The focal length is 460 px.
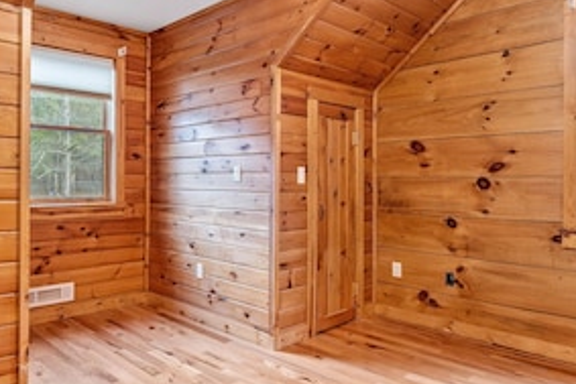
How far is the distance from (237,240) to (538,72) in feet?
7.77

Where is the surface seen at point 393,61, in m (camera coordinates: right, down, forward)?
(0.81, -1.06, 3.95)

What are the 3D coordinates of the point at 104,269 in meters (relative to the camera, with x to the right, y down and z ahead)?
(-1.72, 0.71, 3.96)

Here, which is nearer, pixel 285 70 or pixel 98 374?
pixel 98 374

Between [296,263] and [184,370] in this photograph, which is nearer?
[184,370]

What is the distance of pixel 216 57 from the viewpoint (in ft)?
12.2

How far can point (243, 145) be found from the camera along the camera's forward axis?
3.51 meters

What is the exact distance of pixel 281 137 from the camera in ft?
11.0

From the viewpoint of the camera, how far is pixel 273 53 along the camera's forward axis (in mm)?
3278

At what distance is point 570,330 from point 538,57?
1.80 m

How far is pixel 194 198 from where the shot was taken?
154 inches

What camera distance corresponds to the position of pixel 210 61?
12.3 ft

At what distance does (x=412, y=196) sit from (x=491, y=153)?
671 millimetres

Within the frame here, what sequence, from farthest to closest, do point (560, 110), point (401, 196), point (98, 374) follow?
1. point (401, 196)
2. point (560, 110)
3. point (98, 374)

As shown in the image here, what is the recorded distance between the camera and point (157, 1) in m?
3.50

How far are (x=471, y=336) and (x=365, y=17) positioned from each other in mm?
2447

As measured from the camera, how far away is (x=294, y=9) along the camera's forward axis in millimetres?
3120

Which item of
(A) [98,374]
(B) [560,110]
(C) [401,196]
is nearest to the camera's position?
(A) [98,374]

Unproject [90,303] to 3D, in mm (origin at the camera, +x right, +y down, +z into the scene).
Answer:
(-1806, 1011, 3852)

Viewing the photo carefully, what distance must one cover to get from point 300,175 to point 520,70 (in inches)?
64.7

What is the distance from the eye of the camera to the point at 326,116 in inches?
147

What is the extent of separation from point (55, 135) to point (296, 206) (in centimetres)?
216

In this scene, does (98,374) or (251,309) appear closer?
(98,374)
